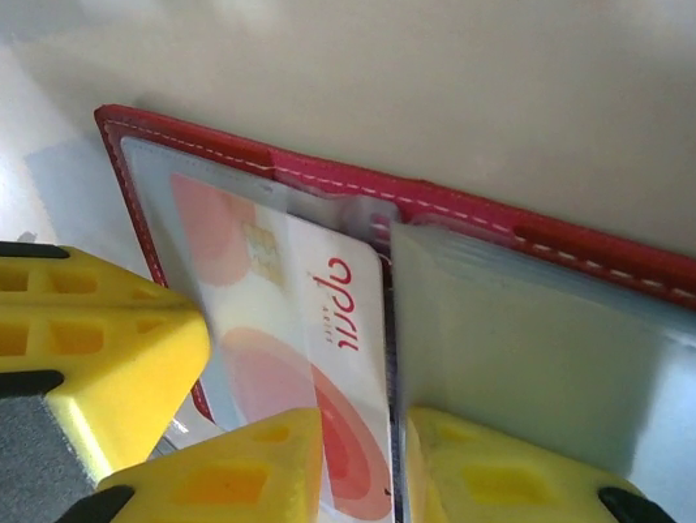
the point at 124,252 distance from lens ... 16.9 centimeters
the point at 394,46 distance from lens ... 6.3 centimeters
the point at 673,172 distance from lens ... 4.9 centimeters
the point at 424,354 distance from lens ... 8.2 centimeters
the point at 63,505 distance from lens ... 10.4 centimeters
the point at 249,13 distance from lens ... 7.7 centimeters
